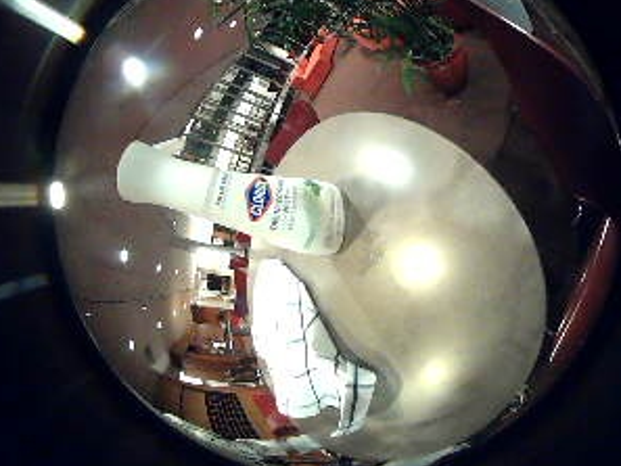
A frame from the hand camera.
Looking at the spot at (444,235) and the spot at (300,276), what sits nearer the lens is the spot at (444,235).
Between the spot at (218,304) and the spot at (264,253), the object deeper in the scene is the spot at (218,304).
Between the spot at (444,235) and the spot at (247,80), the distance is 693.4 cm.
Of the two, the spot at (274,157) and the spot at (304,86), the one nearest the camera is the spot at (274,157).
